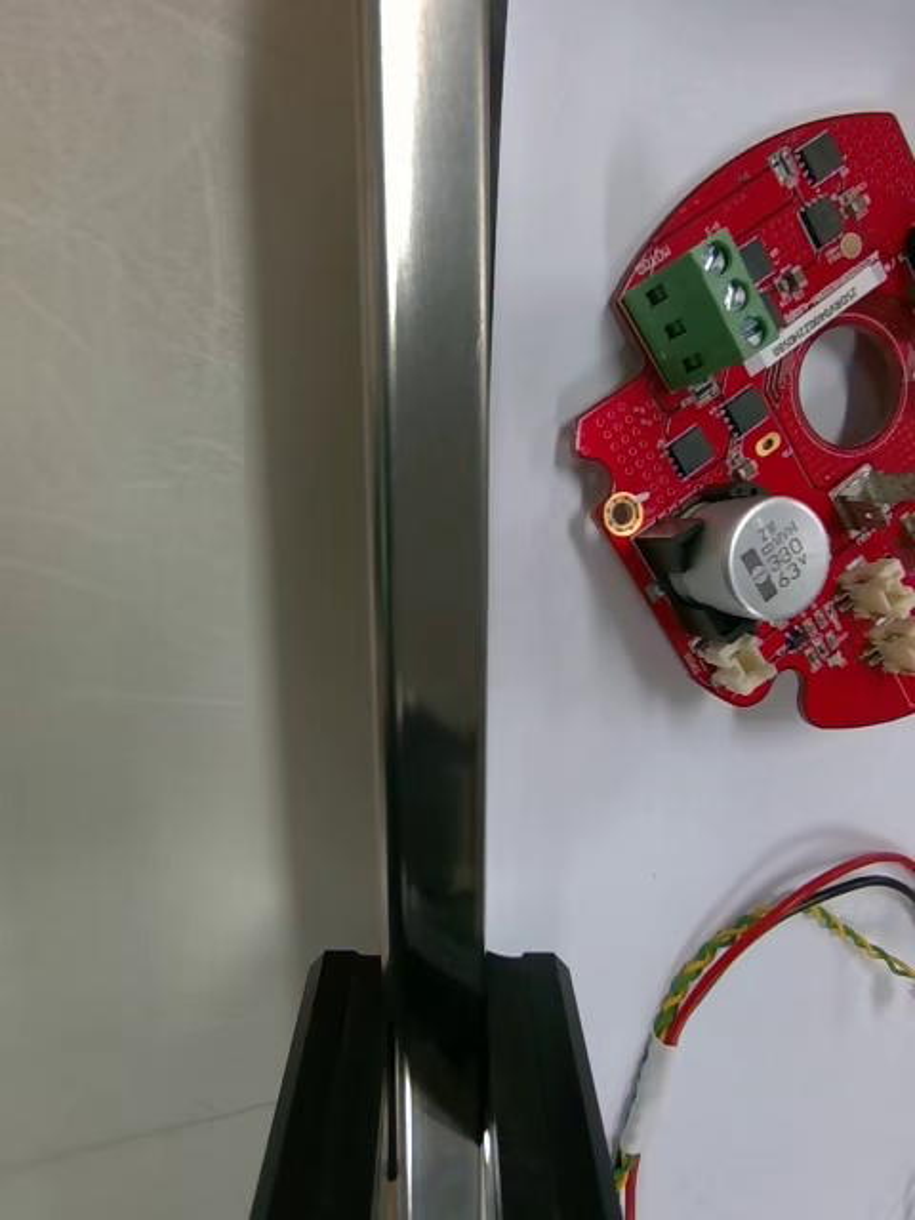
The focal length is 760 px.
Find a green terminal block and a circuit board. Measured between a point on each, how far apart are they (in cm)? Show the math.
Green terminal block: pixel (704, 311), depth ≈ 10.8 cm
Circuit board: pixel (818, 225), depth ≈ 11.9 cm
Offset across the image ≈ 2.9 cm
Depth offset = 11.9 - 10.8 = 1.1 cm
Straight-line distance = √(offset across the image² + depth offset²) = √(2.9² + 1.1²) = 3.1 cm
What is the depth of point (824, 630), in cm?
13.5
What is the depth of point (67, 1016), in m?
0.109
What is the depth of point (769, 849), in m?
0.148
